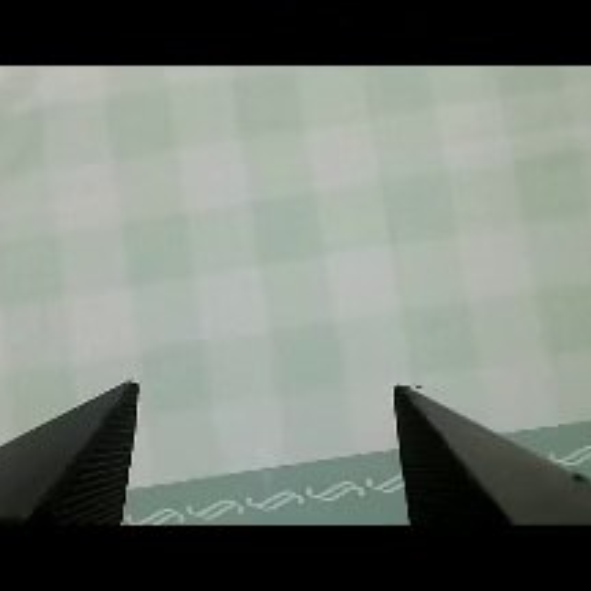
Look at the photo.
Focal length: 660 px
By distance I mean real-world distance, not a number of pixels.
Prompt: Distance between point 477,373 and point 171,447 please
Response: 7.2 inches

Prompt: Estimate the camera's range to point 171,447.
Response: 14.9 inches

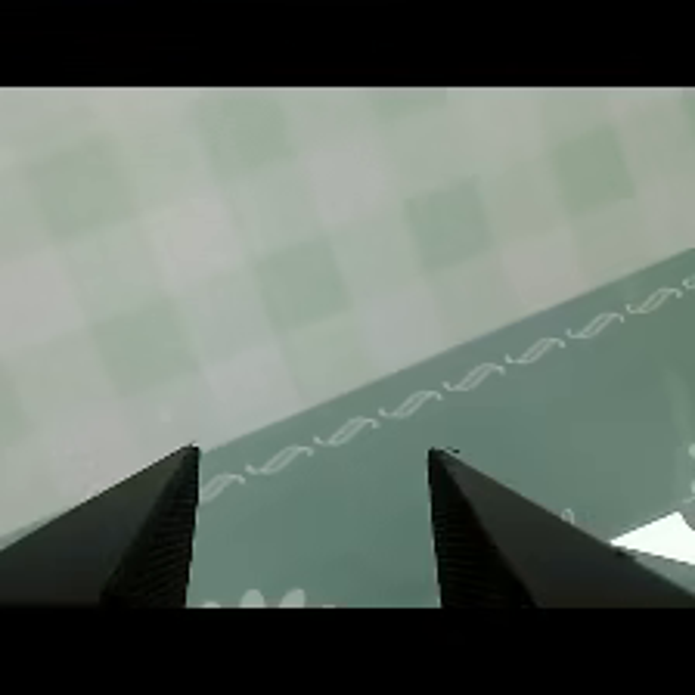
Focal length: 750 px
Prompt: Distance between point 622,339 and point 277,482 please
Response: 7.6 inches

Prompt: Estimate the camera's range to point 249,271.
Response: 13.7 inches

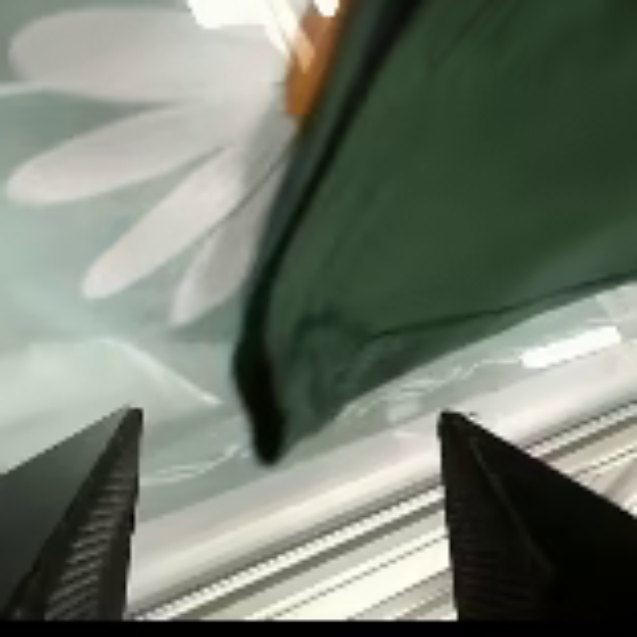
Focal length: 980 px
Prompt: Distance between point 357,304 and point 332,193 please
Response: 1.6 inches

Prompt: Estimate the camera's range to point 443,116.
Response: 7.0 inches

